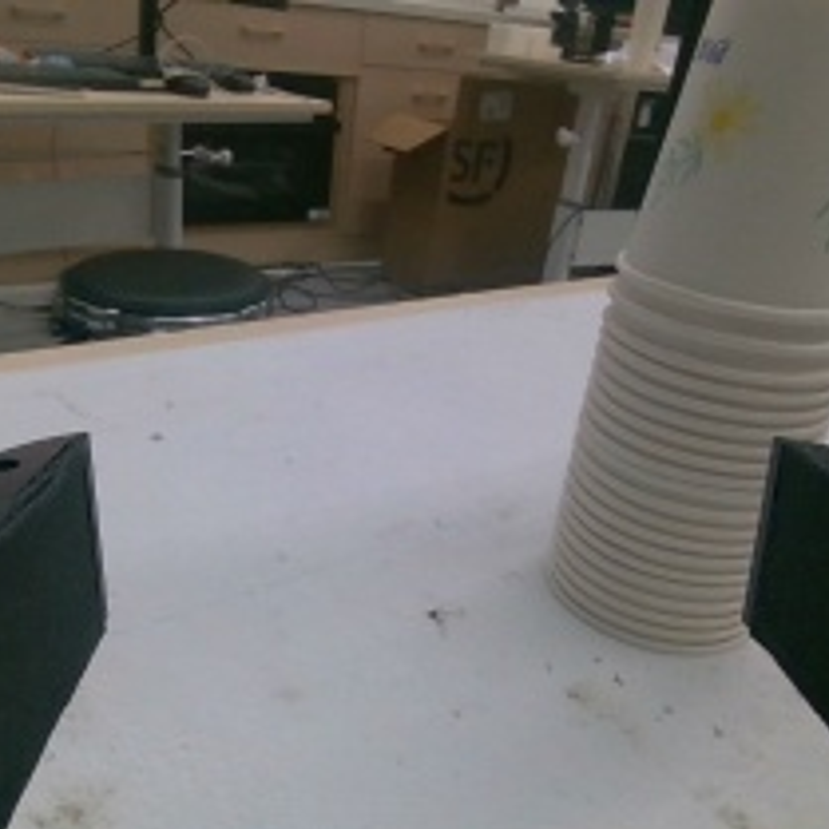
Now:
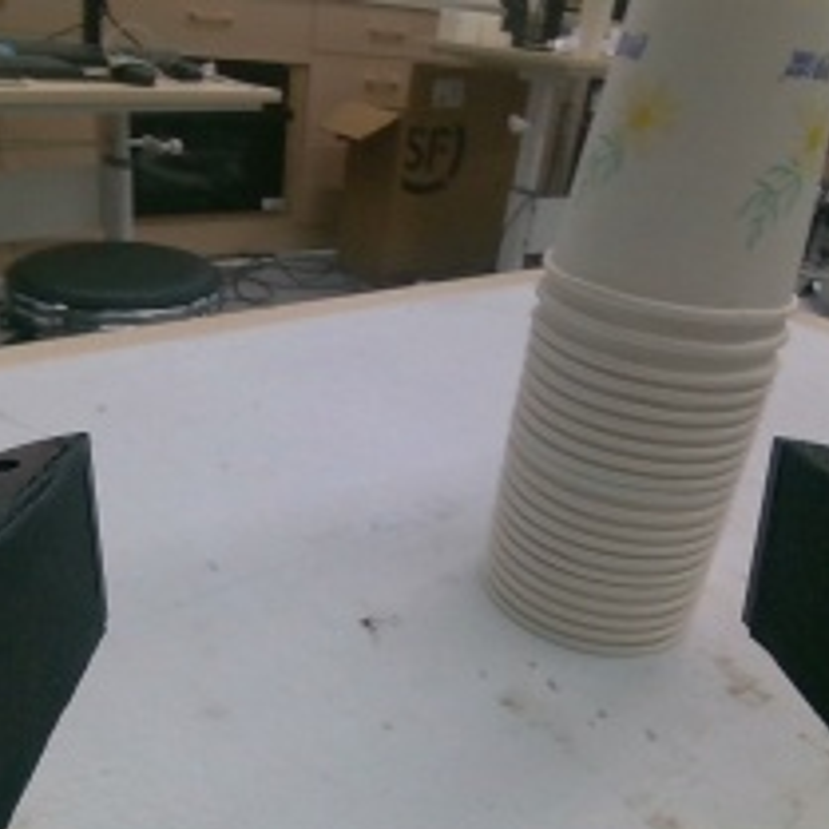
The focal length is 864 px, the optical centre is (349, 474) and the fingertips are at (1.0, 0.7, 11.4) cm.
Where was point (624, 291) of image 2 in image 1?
[700, 291]
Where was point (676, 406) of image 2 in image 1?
[751, 406]
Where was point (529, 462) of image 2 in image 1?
[599, 460]
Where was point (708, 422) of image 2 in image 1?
[783, 422]
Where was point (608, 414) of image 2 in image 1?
[684, 414]
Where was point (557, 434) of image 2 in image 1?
[629, 433]
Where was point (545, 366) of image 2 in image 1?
[617, 366]
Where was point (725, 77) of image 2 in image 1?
[808, 81]
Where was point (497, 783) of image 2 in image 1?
[566, 772]
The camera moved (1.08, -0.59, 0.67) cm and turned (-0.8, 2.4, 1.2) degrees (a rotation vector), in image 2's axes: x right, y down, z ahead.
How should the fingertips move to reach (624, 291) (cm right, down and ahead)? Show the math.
Same point in image 1: (700, 291)
Lens distortion: small
Without the rotation = (700, 291) rotated by (0.8, -2.4, -1.2) degrees = (656, 275)
Disparity in x = 656 - 624 = 32 px
Pixels from centre = 656 - 349 = 307 px
Depth = (focal length * move right - pixels from centre * move ahead) / disparity = (864 * 1.08 - 307 * 0.67) / 32 = (933.12 - 205.69) / 32 = 727.43 / 32 = 22.7 cm
Right of the camera = (x - centre x) * depth / focal length = (624 - 349) * 22.7 / 864 = 7.2 cm
Down from the camera = (y - centre y) * depth / focal length = (291 - 474) * 22.7 / 864 = -4.8 cm
From the fingertips = (right, down, depth) - fingertips = (7.2, -4.8, 22.7) - (1.0, 0.7, 11.4) = (6.2, -5.5, 11.3) cm
Between the fingers? no
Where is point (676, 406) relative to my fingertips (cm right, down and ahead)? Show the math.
Same point in image 1: (751, 406)
Lens distortion: small
Without the rotation = (751, 406) rotated by (0.8, -2.4, -1.2) degrees = (707, 387)
Disparity in x = 707 - 676 = 31 px
Pixels from centre = 707 - 349 = 358 px
Depth = (focal length * move right - pixels from centre * move ahead) / disparity = (864 * 1.08 - 358 * 0.67) / 31 = (933.12 - 239.86) / 31 = 693.26 / 31 = 22.4 cm
Right of the camera = (x - centre x) * depth / focal length = (676 - 349) * 22.4 / 864 = 8.5 cm
Down from the camera = (y - centre y) * depth / focal length = (406 - 474) * 22.4 / 864 = -1.8 cm
From the fingertips = (right, down, depth) - fingertips = (8.5, -1.8, 22.4) - (1.0, 0.7, 11.4) = (7.5, -2.5, 11.0) cm
Between the fingers? no
